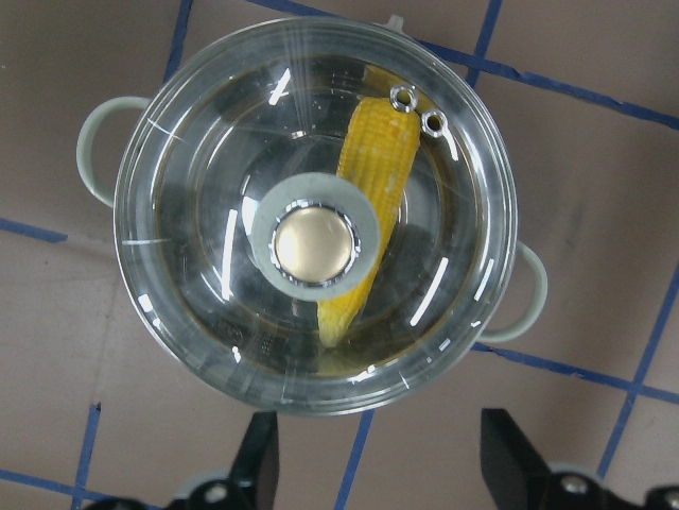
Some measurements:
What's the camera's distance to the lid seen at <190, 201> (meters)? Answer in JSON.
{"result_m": 0.338}
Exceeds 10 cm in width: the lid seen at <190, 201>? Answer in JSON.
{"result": true}
